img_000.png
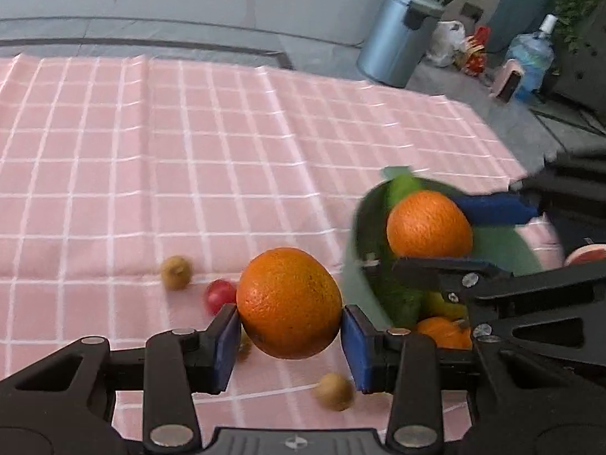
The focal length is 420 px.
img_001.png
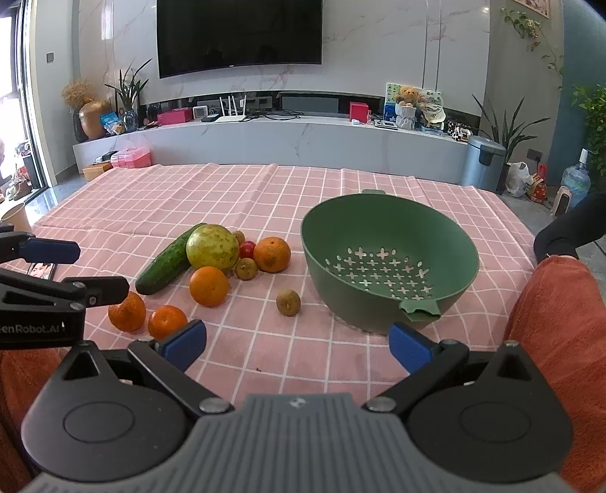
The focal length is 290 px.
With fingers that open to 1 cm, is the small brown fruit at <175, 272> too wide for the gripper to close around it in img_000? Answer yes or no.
Yes
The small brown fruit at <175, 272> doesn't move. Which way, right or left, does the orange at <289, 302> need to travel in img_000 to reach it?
left
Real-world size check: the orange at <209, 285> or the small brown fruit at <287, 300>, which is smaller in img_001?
small brown fruit
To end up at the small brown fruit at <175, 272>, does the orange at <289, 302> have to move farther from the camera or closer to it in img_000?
farther
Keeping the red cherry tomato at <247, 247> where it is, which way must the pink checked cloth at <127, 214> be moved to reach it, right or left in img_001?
right
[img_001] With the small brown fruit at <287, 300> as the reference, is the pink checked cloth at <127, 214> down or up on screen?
up
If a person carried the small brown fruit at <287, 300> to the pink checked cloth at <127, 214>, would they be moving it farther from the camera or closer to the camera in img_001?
farther
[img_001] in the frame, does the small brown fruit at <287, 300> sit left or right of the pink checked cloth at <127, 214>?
right
